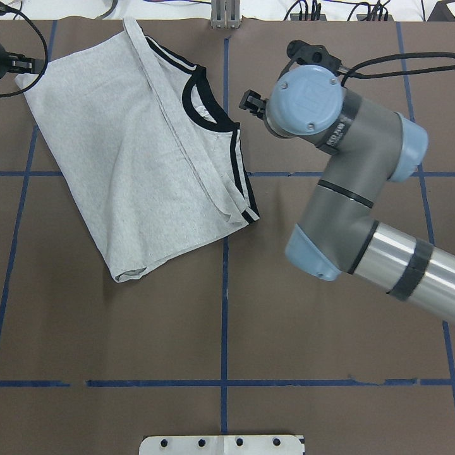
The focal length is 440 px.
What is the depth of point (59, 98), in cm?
93.7
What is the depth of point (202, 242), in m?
0.834
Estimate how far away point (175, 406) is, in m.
0.741
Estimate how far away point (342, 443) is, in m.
0.728
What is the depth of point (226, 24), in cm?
101.8
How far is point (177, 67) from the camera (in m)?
0.979
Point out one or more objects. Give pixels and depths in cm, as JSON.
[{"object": "aluminium frame post", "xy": [225, 14], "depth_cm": 99.1}]
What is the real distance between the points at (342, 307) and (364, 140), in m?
0.381
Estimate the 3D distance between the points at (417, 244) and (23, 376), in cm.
67.0
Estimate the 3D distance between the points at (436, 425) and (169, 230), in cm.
57.4
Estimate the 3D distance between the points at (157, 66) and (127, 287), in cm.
48.2
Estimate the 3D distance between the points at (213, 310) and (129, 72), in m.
0.556
